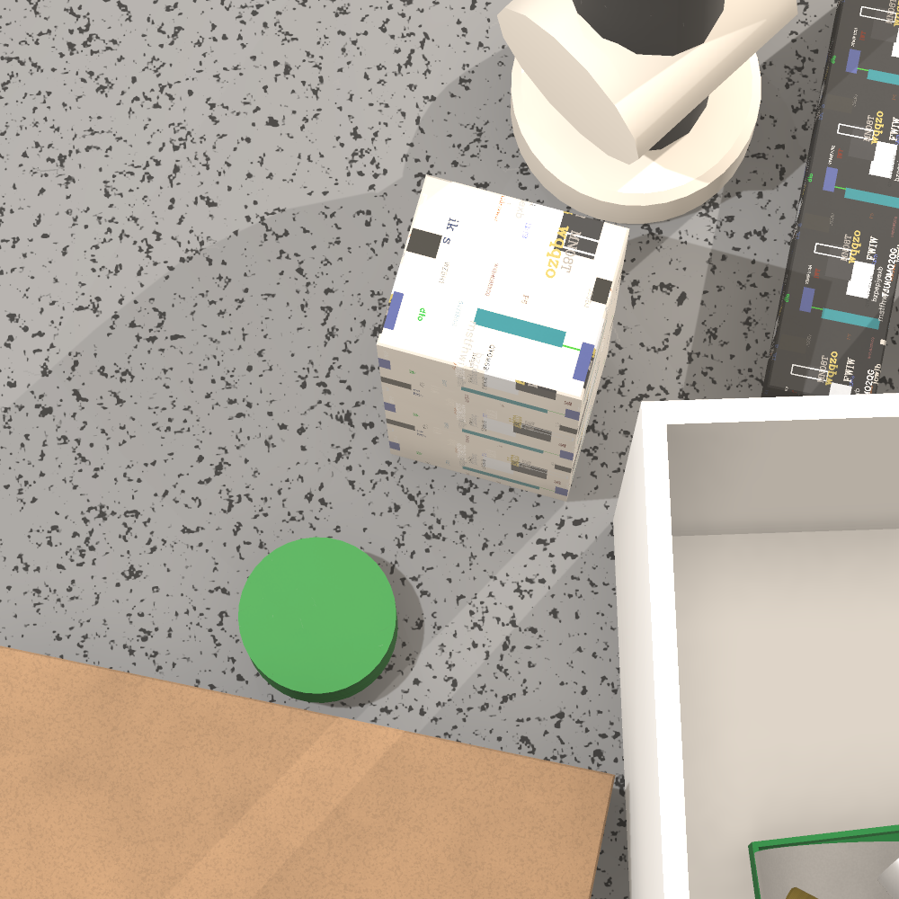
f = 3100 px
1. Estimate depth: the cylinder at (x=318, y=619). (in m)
The camera is 1.24 m from the cylinder at (x=318, y=619).
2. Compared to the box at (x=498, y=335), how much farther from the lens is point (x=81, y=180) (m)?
Point (x=81, y=180) is farther by 0.21 m.
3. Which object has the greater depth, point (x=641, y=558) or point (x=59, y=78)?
Point (x=59, y=78) is the more distant one.
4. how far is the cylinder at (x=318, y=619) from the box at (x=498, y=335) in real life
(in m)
Estimated: 0.19 m.
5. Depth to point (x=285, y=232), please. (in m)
The depth is 1.30 m.
